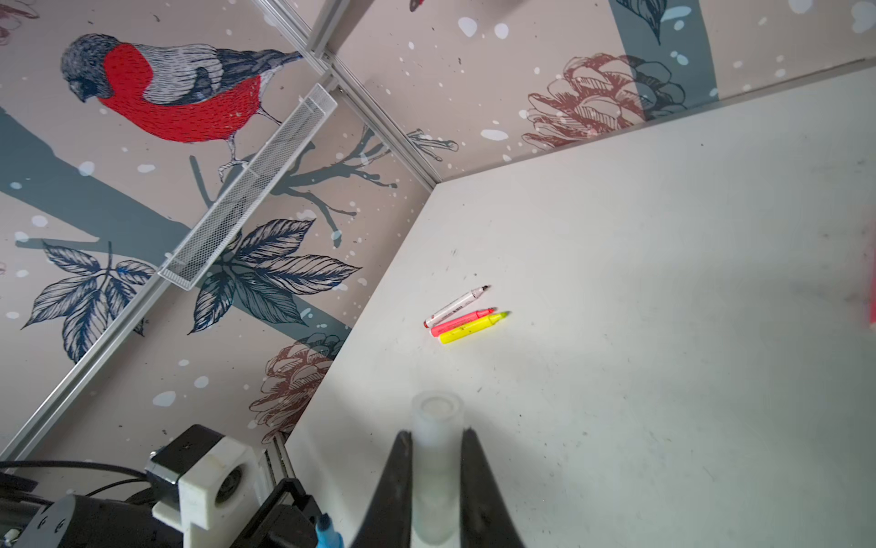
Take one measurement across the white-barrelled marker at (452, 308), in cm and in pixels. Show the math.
True size ≈ 12.9 cm
Edge pixels: (424, 326), (490, 285)
Apparent size = sqrt((490 - 424)^2 + (326 - 285)^2) = 78 px
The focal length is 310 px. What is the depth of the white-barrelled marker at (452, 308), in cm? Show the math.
Depth = focal length * true size / apparent size = 310 * 12.9 / 78 = 51.3 cm
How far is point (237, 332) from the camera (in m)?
0.667
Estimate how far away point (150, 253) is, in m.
0.581
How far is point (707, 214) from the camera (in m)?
0.323
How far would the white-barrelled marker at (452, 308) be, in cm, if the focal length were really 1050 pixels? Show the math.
Depth = focal length * true size / apparent size = 1050 * 12.9 / 78 = 173.7 cm
